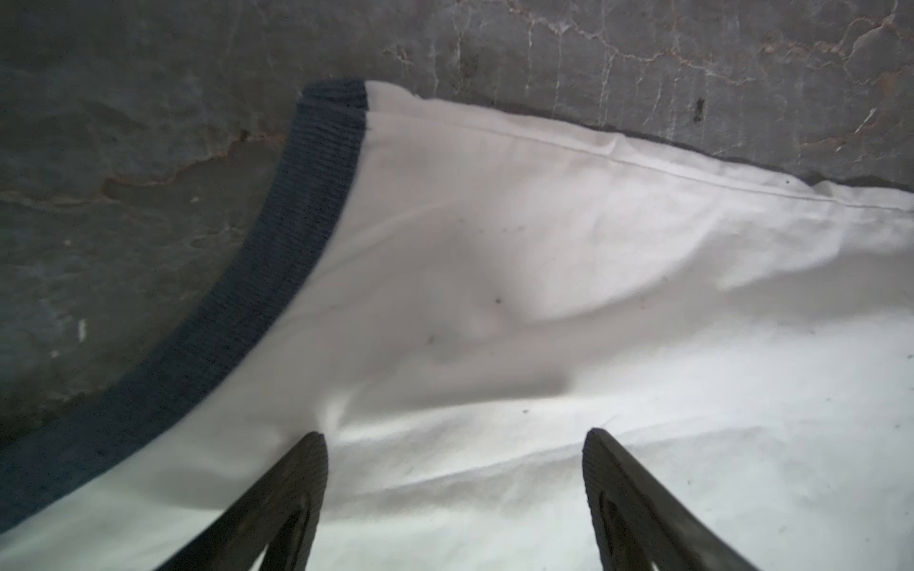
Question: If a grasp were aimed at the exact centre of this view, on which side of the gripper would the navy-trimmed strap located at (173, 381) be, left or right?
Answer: Left.

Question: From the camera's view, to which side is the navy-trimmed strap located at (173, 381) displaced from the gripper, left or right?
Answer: Left.

